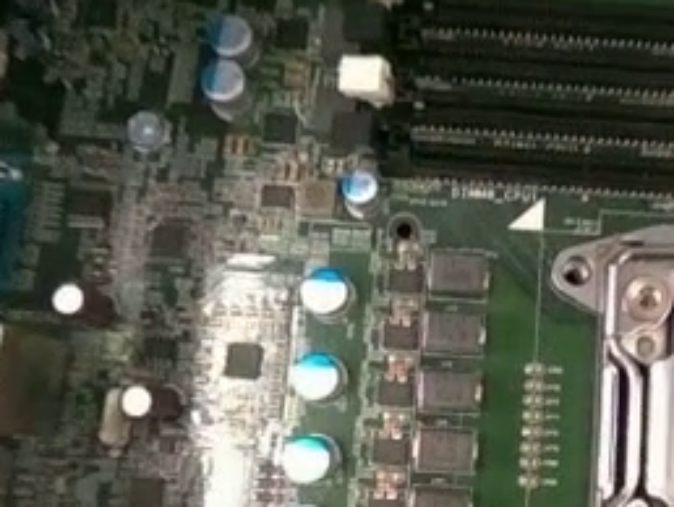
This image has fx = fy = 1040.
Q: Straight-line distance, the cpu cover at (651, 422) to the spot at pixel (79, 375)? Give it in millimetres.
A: Close to 102 mm.
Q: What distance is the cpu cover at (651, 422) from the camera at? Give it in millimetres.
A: It's about 176 mm away.
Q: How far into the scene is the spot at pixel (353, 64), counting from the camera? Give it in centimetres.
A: It's about 18.1 cm away.
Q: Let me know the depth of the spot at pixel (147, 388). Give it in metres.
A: Approximately 0.185 m.
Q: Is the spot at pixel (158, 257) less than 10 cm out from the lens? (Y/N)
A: N
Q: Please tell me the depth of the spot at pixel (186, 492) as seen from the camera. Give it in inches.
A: It's roughly 7.5 in from the lens.
